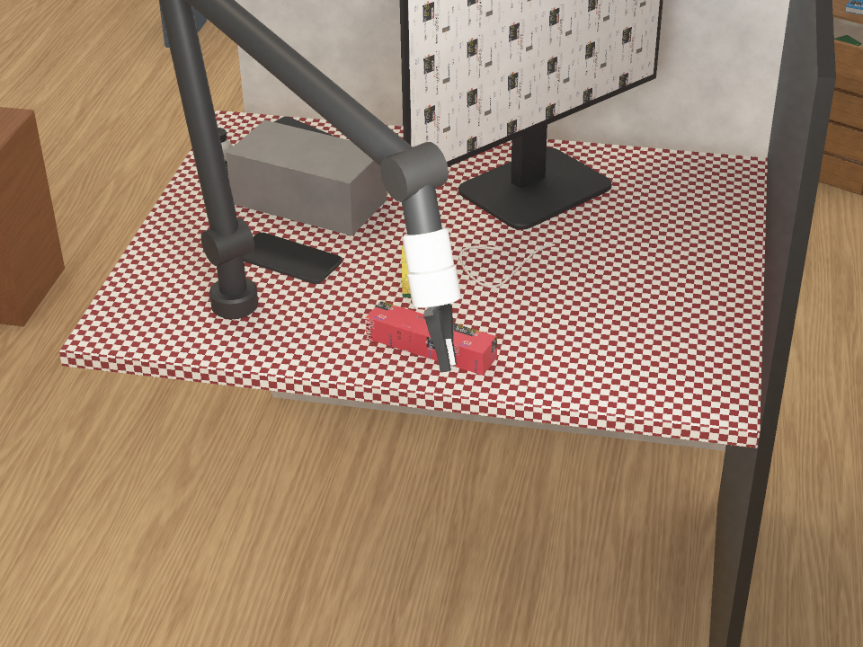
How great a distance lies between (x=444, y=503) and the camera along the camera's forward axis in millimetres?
3053

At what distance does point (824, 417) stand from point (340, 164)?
4.745 feet

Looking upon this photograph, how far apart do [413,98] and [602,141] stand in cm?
70.6

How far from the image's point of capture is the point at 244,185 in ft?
7.865

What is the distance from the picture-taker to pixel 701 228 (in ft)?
7.738

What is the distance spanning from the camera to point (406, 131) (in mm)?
2198

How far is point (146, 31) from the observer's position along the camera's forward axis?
4.876m

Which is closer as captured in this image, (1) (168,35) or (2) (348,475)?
(1) (168,35)

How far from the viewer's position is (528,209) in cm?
239.1

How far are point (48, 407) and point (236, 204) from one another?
3.642 ft

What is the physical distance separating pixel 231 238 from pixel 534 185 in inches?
22.97

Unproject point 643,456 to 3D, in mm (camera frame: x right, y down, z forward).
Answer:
(455, 287, 3161)

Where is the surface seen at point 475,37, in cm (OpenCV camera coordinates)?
(6.7, -42.8, 219.7)

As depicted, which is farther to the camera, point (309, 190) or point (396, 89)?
point (396, 89)

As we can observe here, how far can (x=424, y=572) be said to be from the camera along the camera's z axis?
2.896 m

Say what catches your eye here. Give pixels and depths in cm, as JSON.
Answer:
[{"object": "box", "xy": [305, 177], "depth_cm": 232.8}]

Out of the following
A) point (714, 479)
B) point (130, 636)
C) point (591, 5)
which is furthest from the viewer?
point (714, 479)

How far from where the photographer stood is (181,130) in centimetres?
433.2
